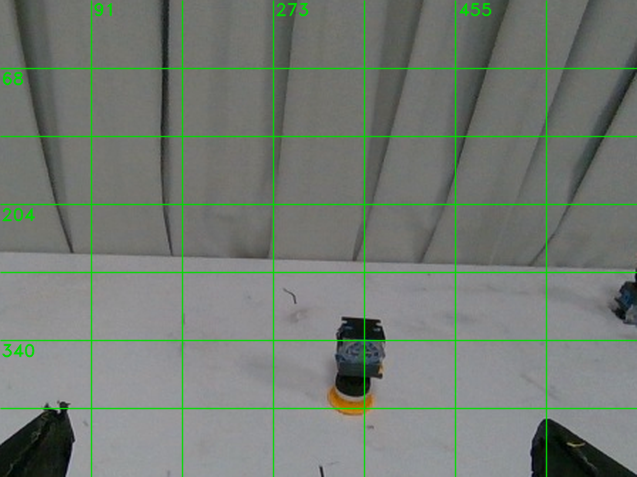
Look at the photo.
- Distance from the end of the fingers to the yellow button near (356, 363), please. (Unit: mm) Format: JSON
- {"result_mm": 359}
